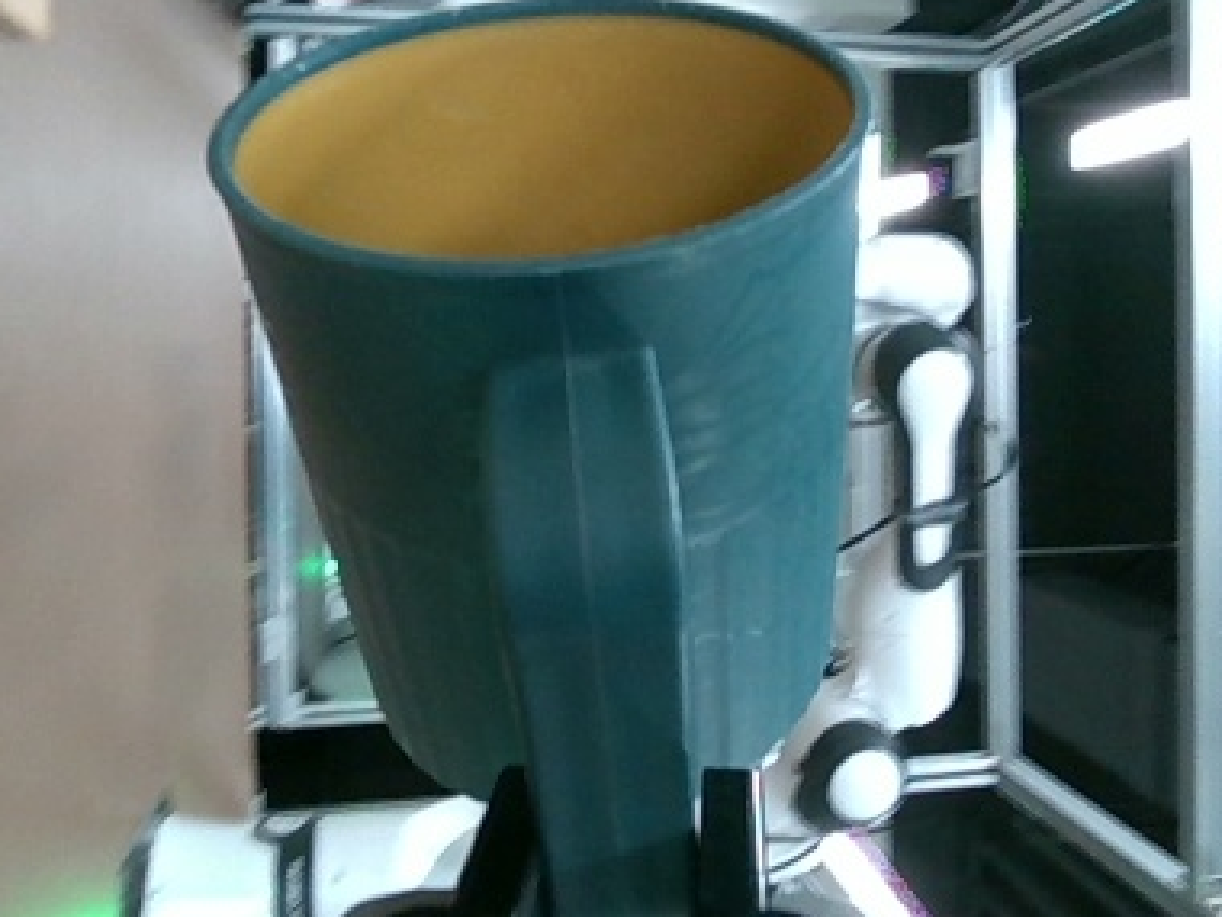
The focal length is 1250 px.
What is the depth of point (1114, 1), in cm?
161.8
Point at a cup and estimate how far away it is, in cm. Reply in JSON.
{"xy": [548, 304], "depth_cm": 12.2}
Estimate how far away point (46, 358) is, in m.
0.883
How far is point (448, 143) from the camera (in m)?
0.179
